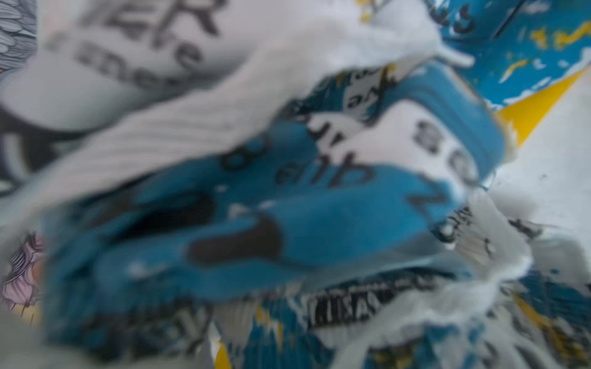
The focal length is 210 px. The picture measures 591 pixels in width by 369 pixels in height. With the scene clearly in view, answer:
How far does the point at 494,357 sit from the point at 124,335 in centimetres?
9.8

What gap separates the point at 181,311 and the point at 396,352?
0.06 m

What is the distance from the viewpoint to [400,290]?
0.210 ft

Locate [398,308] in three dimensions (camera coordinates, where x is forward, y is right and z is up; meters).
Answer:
(0.061, 0.032, -0.036)

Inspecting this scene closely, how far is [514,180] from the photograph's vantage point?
99 mm

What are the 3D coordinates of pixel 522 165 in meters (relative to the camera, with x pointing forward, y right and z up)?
(0.096, 0.108, 0.005)

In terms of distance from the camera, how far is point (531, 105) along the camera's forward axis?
8.4 cm

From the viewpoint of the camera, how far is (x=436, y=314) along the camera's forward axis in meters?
0.06

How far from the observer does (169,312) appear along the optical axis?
0.06 m

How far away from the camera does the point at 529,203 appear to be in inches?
3.92

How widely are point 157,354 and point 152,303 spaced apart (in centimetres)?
1.9

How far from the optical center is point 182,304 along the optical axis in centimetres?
5.4

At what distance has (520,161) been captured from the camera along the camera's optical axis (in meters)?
0.10

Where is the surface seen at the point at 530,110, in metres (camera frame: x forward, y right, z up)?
(0.085, 0.099, 0.026)

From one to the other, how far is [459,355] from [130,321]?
90 millimetres

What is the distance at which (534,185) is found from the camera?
3.82 inches
